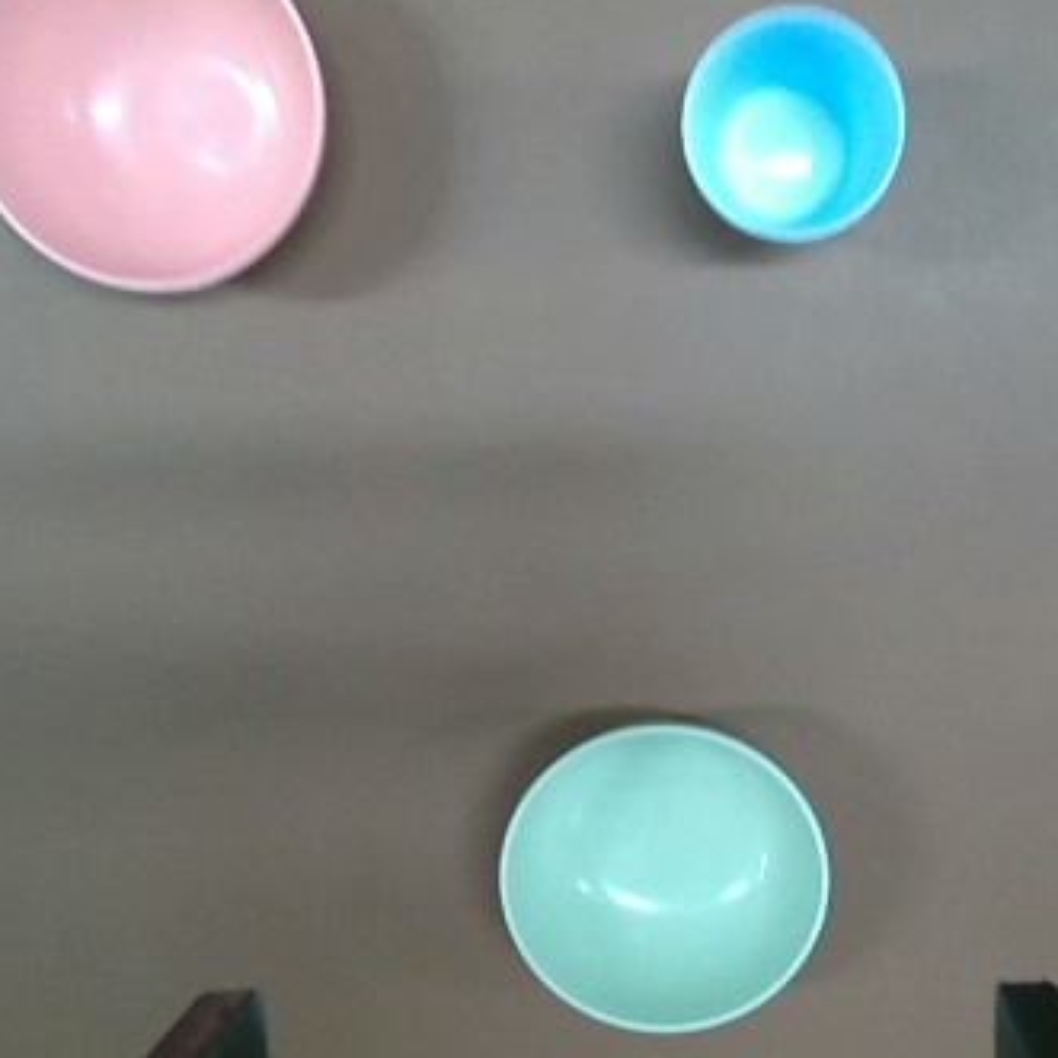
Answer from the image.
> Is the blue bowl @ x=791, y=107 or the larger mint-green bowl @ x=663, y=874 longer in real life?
The larger mint-green bowl
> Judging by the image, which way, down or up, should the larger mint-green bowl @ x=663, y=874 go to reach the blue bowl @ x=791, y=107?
Up
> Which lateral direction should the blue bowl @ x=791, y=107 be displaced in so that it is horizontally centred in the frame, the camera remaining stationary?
Left
